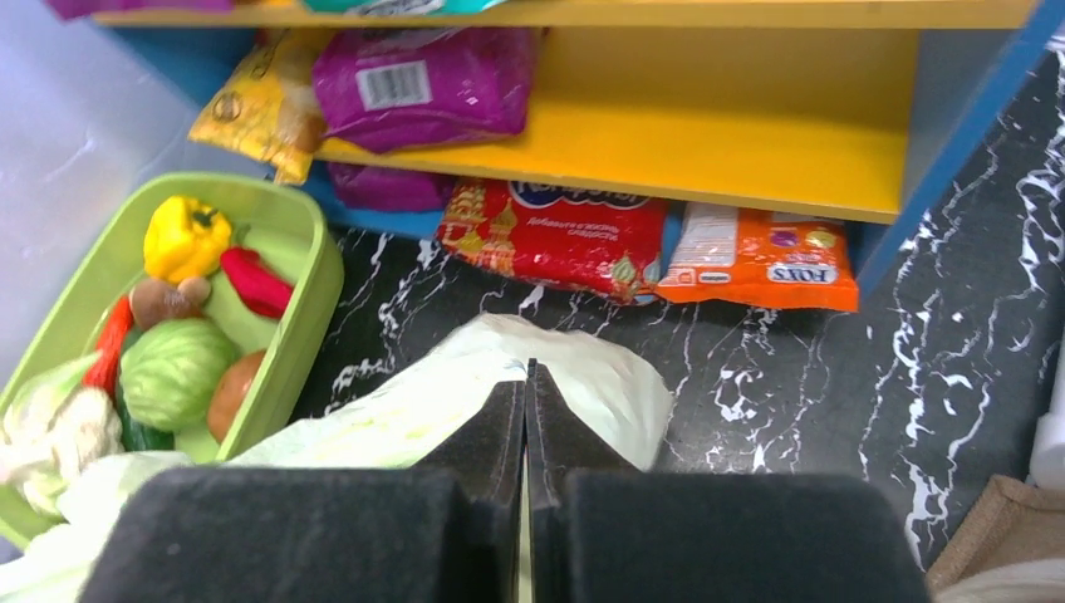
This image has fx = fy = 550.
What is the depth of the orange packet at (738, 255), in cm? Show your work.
True span ≈ 11.8 cm
Edges: (675, 251), (849, 263)
Span in the image = √((849 - 675)² + (263 - 251)²) = 174 px
Depth = focal length × true span / span in the image = 550 × 11.8 / 174 = 37.3 cm
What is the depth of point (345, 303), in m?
0.541
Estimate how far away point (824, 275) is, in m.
0.372
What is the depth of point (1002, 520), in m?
0.334
